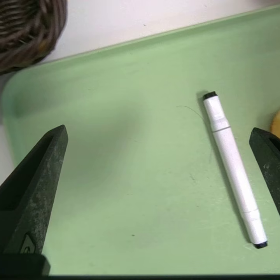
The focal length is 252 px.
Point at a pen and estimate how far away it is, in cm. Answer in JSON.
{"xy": [234, 166], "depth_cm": 23.6}
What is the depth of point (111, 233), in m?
0.244
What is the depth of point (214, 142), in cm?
25.0
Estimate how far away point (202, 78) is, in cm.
25.4
